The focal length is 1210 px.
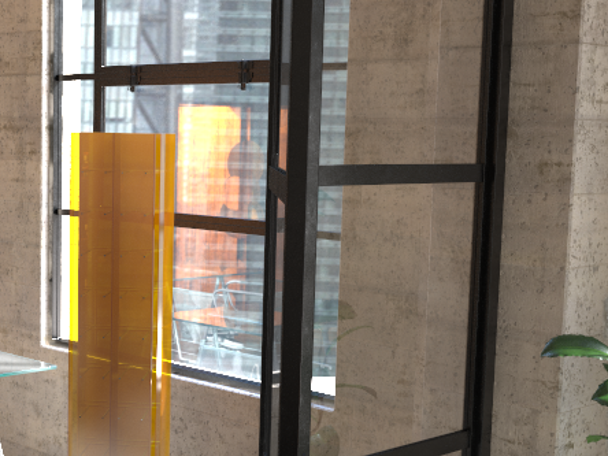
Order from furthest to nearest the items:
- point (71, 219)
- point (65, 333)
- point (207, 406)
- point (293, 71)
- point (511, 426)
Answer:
point (65, 333) > point (207, 406) > point (71, 219) > point (511, 426) > point (293, 71)

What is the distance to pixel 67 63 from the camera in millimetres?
5567

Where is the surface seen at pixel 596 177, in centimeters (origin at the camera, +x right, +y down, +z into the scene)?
(79, -14, 345)

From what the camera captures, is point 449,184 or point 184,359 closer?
point 449,184

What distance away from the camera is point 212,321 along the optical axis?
16.4 feet

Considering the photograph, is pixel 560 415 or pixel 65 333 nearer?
pixel 560 415

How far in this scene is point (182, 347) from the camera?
513 cm

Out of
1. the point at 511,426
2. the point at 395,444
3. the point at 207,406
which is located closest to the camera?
the point at 395,444

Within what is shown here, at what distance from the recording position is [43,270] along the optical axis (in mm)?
5661

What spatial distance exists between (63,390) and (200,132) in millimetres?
1463

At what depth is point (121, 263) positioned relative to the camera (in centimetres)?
400

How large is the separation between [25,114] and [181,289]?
1263mm

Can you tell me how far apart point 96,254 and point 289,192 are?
208cm

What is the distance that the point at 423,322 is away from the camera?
331 centimetres

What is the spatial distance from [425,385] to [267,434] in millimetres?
751

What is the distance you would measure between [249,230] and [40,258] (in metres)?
1.32

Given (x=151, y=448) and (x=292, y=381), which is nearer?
(x=292, y=381)

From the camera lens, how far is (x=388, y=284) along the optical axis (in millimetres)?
3180

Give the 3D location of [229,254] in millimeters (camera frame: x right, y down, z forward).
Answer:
(-303, 106, 4928)

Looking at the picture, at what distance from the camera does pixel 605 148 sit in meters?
3.48

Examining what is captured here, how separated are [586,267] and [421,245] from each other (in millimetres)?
503

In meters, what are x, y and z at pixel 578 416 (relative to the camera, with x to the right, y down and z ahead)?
(0.76, 0.53, 3.49)

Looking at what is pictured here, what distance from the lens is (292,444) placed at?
6.76 feet
